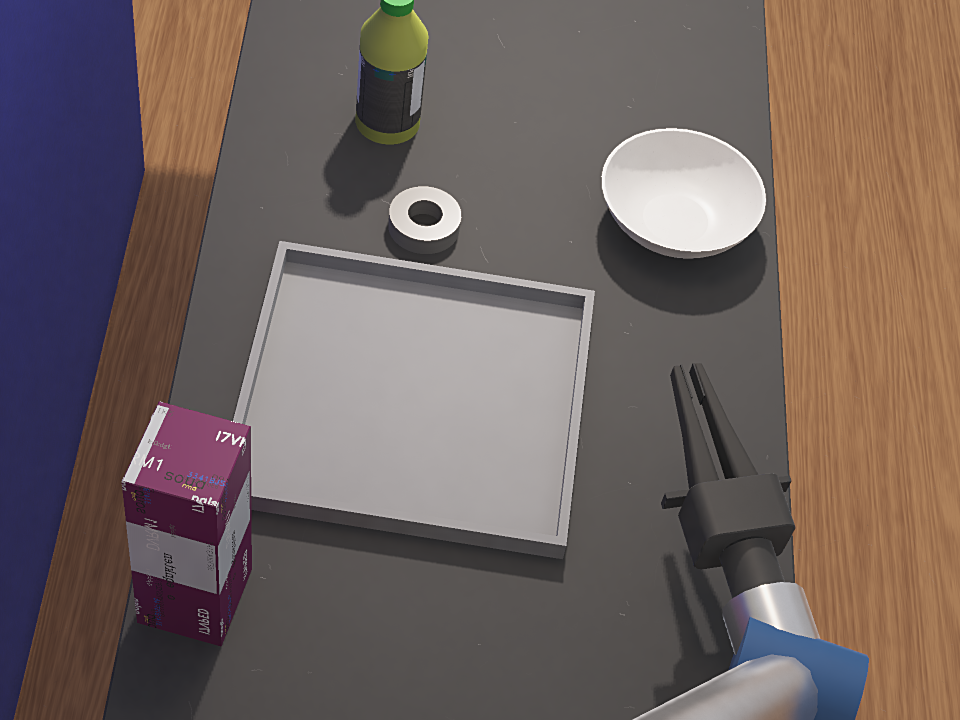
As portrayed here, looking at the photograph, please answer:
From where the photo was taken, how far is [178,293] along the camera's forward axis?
256.4cm

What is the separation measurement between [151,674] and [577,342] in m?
0.48

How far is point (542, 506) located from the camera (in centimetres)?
148.0

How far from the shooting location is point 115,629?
2235mm

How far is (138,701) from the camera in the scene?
1.34 metres

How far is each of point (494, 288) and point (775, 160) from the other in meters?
1.34

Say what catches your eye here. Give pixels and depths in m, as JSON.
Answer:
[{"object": "box", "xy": [189, 522], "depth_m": 1.246}, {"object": "bottle", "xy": [391, 73], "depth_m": 1.641}]

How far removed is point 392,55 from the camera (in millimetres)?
1625

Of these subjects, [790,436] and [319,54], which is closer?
[319,54]

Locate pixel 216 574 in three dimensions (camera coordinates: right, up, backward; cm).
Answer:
(-18.9, -15.4, -129.3)

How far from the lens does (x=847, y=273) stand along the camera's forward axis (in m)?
2.71

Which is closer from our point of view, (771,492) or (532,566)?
(771,492)

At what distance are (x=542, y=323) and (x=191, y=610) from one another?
0.43 metres

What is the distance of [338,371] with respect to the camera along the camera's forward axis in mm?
1543

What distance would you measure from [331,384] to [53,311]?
70.6 centimetres

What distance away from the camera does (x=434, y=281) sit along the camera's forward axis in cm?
160.7

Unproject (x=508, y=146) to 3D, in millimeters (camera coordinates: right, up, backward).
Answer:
(27, 204, -1728)

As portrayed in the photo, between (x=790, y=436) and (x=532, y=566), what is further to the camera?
(x=790, y=436)
